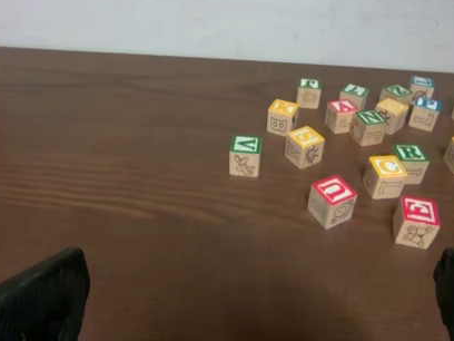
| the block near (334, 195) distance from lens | 31.3 cm |
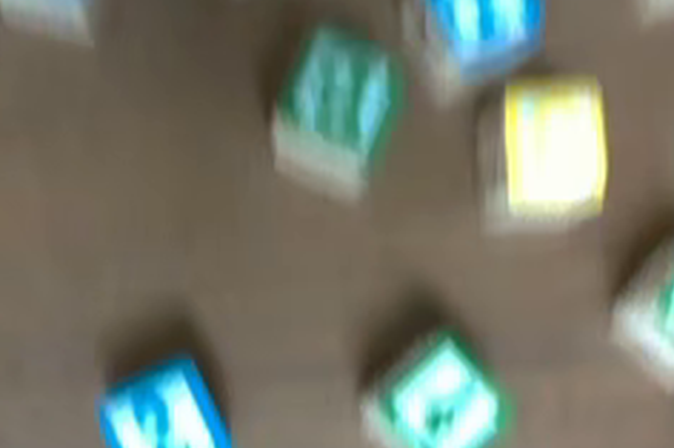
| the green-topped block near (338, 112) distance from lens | 26.4 cm |
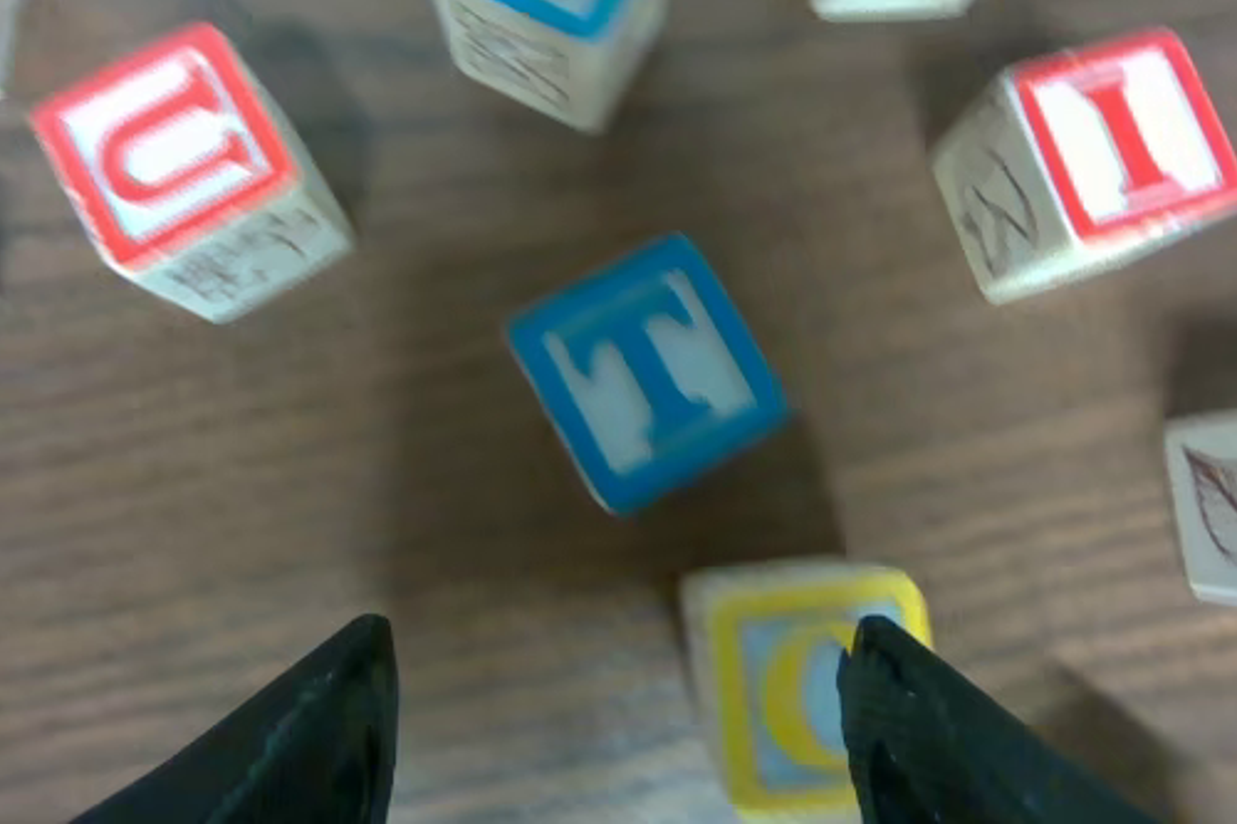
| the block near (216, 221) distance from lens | 11.3 cm |
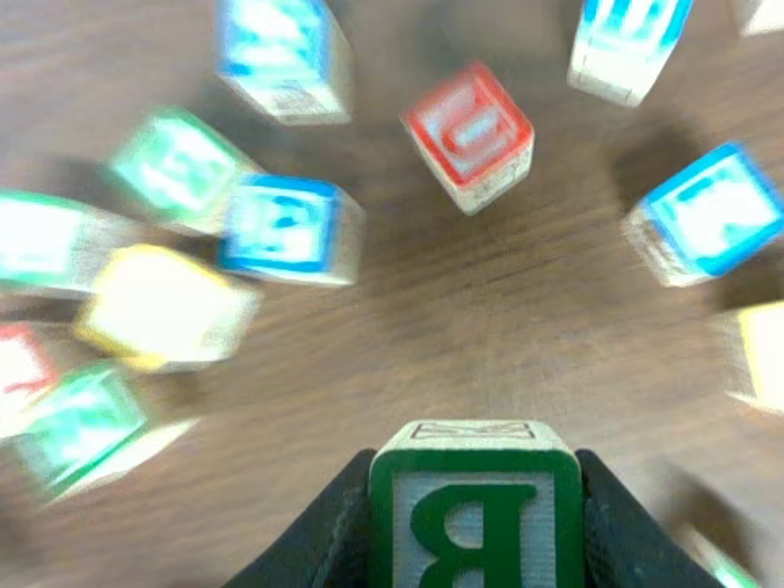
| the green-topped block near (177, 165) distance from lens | 16.2 cm |
